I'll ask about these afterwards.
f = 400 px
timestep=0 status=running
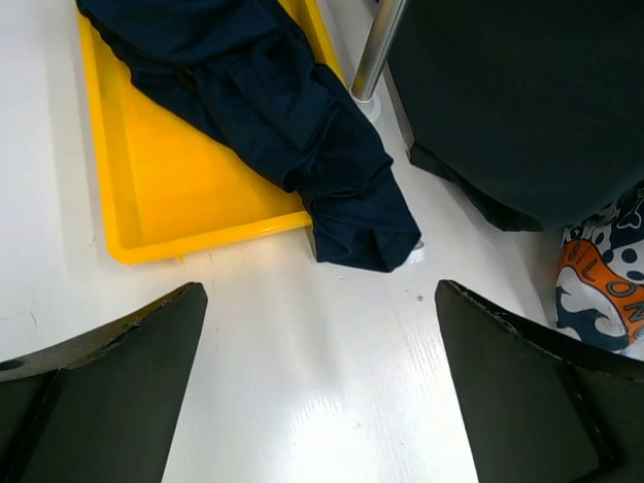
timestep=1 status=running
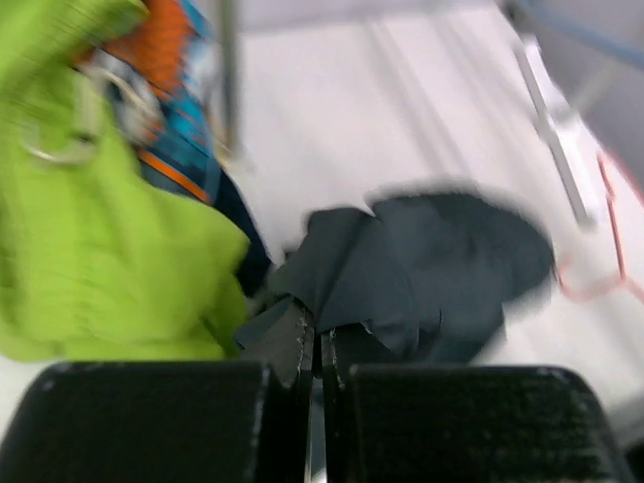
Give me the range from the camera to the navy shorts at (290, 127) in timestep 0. 37.0cm
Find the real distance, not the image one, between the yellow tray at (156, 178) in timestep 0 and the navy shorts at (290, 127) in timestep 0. 15.3cm
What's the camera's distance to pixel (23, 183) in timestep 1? 32.7cm
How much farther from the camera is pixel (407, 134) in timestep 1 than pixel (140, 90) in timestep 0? 17.6cm
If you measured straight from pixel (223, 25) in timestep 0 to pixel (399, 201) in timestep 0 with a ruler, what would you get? 26.3cm
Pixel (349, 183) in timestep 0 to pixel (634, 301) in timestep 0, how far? 25.6cm
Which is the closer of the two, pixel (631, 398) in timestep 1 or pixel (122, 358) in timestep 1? pixel (122, 358) in timestep 1
